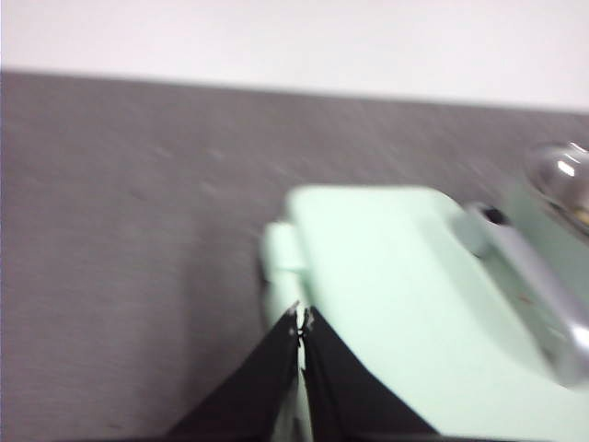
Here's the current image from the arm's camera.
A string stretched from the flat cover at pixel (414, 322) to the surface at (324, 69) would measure 0.540 metres.
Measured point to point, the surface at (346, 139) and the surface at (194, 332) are 0.392 metres apart.
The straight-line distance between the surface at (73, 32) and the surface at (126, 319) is 0.459 metres.
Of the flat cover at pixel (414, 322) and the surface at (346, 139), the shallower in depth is the flat cover at pixel (414, 322).
